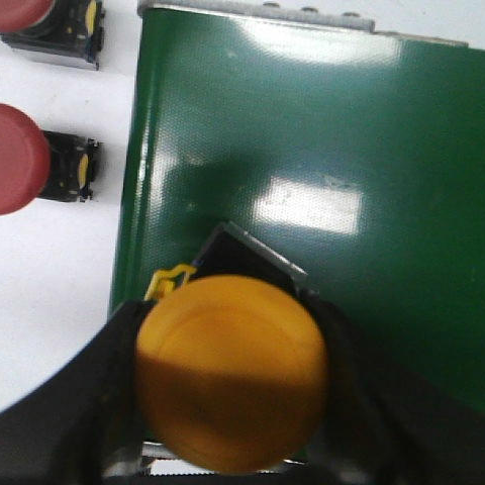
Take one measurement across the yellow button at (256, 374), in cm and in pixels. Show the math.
Physical size ≈ 3.9 cm
Edge pixels: (135, 374), (327, 374)
Size in the image = 327 − 135 = 192 px
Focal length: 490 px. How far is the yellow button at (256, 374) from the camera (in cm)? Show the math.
Depth = focal length × physical size / size in the image = 490 × 3.9 / 192 = 10.0 cm
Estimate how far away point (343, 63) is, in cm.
16.8
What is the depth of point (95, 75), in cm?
23.7
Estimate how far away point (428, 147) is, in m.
0.170
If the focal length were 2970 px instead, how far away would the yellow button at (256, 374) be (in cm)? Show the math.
Depth = focal length × physical size / size in the image = 2970 × 3.9 / 192 = 60.3 cm
